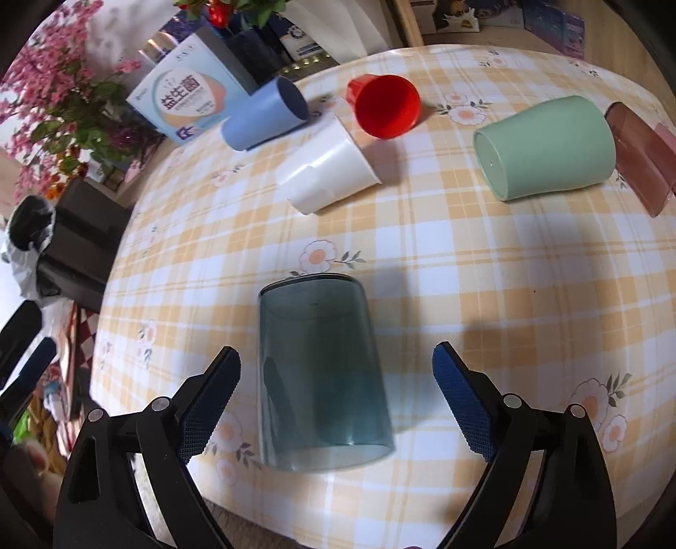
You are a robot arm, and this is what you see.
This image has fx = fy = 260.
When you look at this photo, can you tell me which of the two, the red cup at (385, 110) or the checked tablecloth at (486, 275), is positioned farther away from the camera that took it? the red cup
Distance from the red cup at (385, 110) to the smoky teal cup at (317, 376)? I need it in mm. 245 mm
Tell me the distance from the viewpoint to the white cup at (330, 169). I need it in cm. 17.1 cm
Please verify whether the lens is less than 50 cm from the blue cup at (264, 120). yes
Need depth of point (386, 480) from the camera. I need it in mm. 125 mm
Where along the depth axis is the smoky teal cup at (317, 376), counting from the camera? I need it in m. 0.103 m
